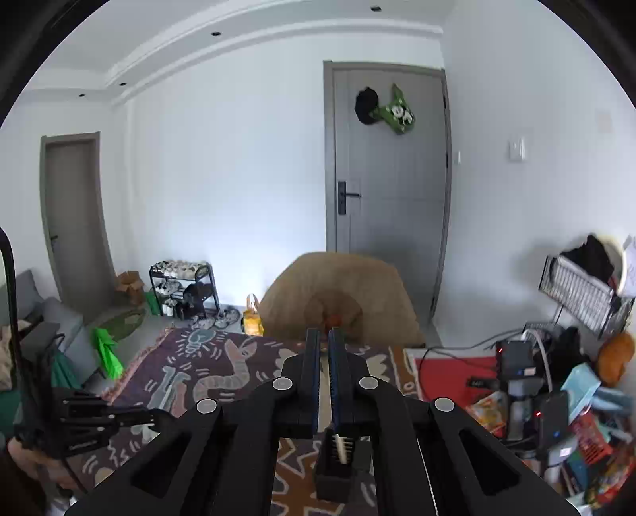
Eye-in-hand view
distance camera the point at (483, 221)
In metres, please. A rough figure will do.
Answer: 1.02 m
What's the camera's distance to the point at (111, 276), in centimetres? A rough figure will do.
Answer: 201 cm
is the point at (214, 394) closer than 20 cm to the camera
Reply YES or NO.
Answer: NO
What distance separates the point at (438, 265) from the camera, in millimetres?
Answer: 1685 mm
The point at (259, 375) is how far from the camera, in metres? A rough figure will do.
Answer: 0.50 m
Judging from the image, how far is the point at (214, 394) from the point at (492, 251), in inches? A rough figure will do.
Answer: 47 in
